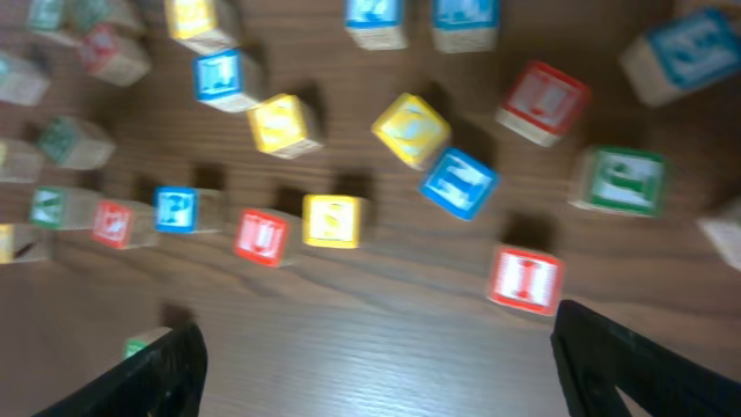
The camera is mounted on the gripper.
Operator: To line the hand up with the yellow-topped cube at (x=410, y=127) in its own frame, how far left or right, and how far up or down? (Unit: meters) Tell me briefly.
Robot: Move the gripper 0.024 m right and 0.024 m up.
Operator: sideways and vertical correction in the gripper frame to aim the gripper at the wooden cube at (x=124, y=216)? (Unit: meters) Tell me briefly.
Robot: Go 0.172 m left and 0.044 m down.
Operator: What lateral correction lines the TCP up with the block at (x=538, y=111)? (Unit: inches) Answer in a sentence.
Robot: To line the gripper up with the block at (x=538, y=111), it needs to move 3.5 in right.
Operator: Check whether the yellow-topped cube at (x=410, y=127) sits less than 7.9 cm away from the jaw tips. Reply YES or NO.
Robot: NO
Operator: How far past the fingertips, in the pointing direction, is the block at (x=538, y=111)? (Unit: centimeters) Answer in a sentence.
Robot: Ignoring sideways offset, the block at (x=538, y=111) is ahead of the fingertips along the gripper's pointing direction by 12.5 cm.
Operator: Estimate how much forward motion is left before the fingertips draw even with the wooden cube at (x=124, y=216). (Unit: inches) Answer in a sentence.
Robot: Depth-wise, along the approach, the wooden cube at (x=124, y=216) lies in front of the fingers by 6.4 in.
